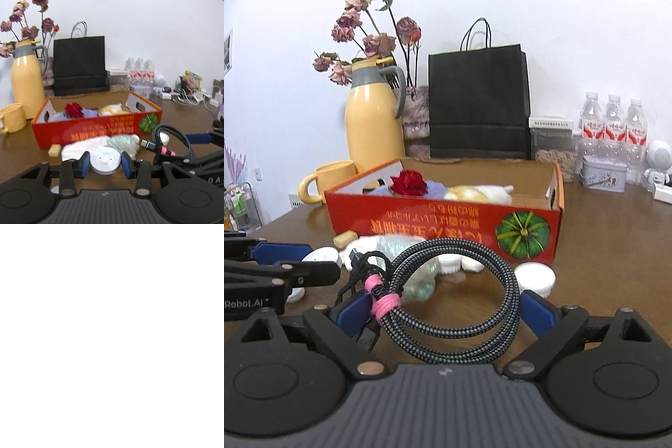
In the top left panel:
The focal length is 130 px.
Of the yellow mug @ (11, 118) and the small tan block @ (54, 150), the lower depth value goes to the small tan block.
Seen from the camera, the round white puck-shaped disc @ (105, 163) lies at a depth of 13.3 cm.
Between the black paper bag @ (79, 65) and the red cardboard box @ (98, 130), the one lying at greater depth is the black paper bag.
